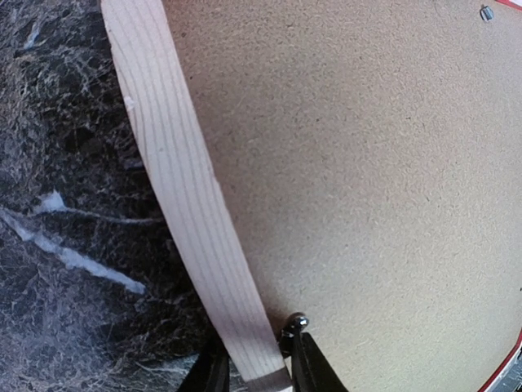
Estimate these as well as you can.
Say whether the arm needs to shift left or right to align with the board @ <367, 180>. right
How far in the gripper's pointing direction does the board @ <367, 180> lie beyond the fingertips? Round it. The board @ <367, 180> is 3 cm ahead.
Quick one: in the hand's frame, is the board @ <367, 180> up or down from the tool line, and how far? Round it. Move 5 cm up.
